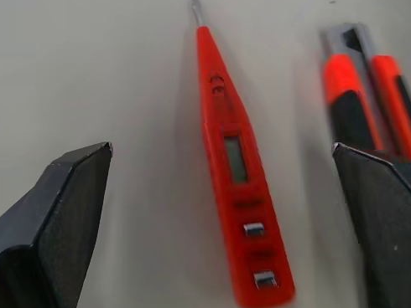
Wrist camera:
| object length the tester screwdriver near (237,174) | 9.7cm |
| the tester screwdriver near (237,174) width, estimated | 1.6cm |
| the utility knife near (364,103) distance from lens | 11.6cm |
